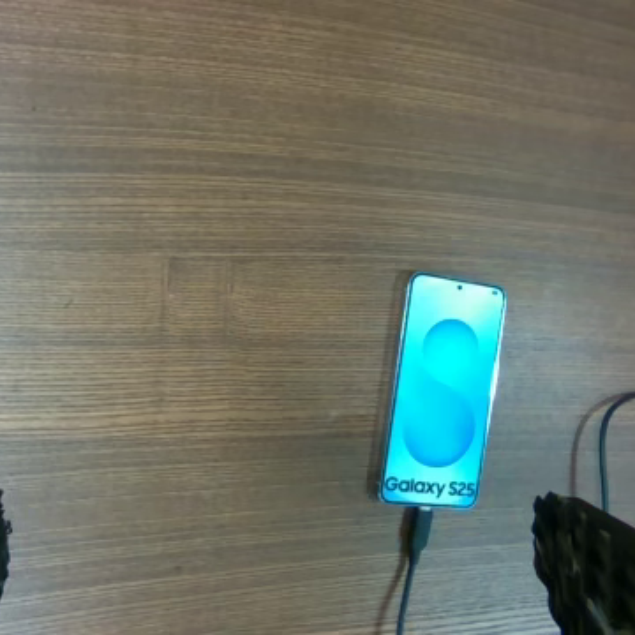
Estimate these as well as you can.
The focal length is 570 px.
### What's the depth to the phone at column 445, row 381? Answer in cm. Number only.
36.5

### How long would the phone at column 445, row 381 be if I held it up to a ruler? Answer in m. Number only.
0.144

